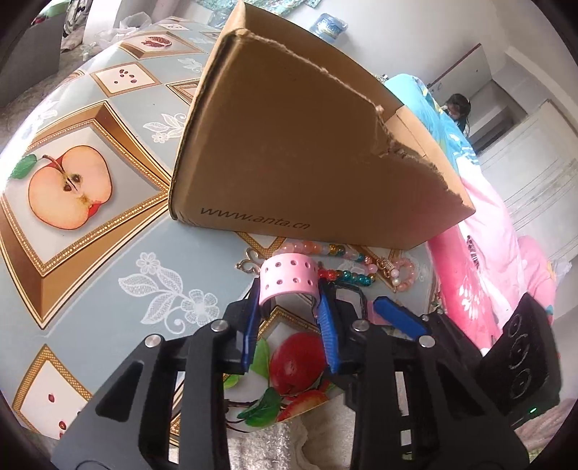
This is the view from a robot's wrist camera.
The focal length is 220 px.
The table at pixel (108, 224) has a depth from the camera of 10 cm.
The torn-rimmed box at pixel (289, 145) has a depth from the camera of 9 cm.
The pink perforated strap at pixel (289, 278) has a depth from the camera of 10 cm.
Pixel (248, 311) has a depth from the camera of 9 cm.
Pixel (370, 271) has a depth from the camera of 21 cm.
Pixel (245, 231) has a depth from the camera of 15 cm.
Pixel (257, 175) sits 10 cm from the camera.
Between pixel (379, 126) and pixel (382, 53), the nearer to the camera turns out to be pixel (379, 126).
